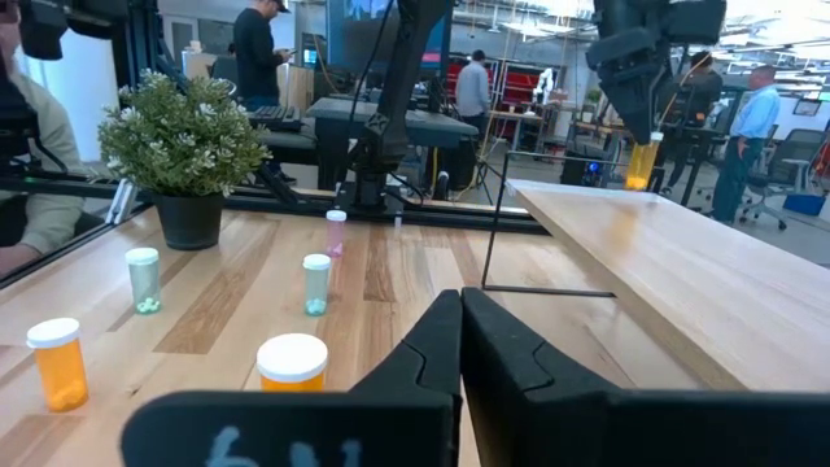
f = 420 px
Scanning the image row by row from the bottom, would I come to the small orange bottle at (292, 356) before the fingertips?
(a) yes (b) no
(a)
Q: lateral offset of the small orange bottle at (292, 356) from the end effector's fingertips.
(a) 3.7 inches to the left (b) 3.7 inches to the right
(a)
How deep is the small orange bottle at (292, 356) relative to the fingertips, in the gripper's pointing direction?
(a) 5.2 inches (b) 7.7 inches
(a)
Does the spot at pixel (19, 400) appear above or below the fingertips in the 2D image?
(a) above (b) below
(b)
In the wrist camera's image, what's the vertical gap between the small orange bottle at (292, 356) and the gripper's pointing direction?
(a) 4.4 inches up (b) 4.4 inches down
(b)
